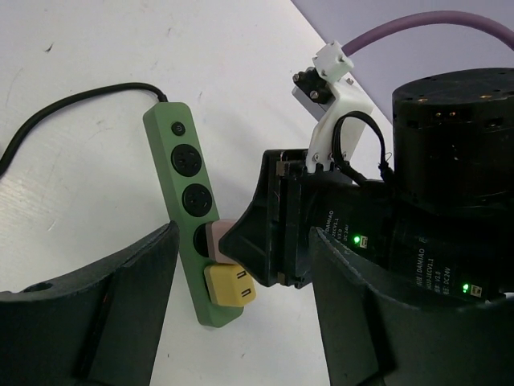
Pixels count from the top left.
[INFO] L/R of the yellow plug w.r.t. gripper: left
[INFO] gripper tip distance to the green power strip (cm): 22.0
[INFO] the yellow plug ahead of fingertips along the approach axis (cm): 4.1
